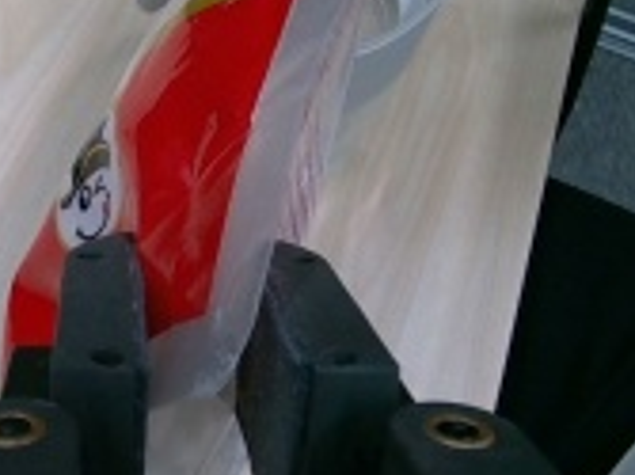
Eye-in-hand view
Question: Is pixel 24,214 less than 200 mm from the camera?
A) Yes
B) No
Answer: B

Question: By how much does the camera's distance to pixel 617,131 exceed its distance to pixel 564,104?
A) 1779 mm
B) 842 mm
C) 3760 mm
Answer: B

Question: Say which is more distant from the camera: pixel 123,157 or pixel 214,385.
A) pixel 214,385
B) pixel 123,157
Answer: B

Question: What's the distance from my viewpoint to pixel 538,43?
A) 447 mm
B) 163 mm
C) 270 mm
Answer: A

Question: depth from camera for pixel 507,17
A) 450 mm
B) 269 mm
Answer: A

Question: Straight-line distance, pixel 507,17 to pixel 538,43?
A) 179 mm
B) 87 mm
C) 20 mm
D) 42 mm
Answer: C

